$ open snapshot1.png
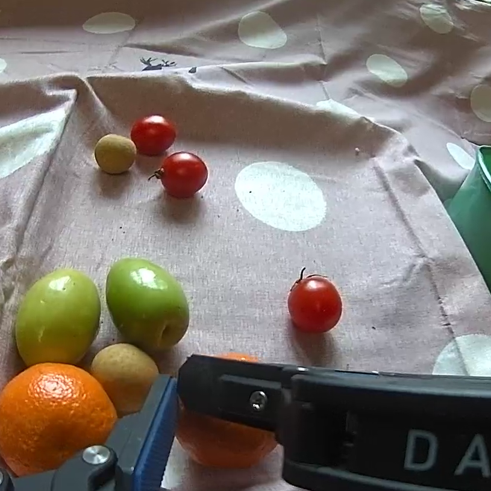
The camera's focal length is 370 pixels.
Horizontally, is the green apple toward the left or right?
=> left
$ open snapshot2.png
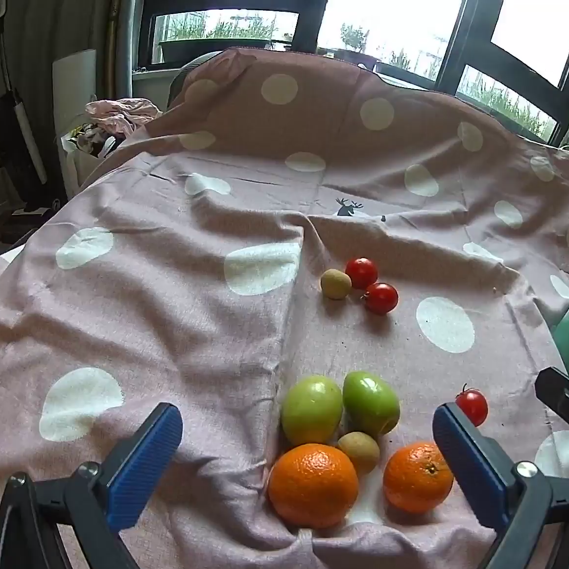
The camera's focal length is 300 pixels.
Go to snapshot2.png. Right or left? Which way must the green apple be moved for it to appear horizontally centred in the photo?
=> left
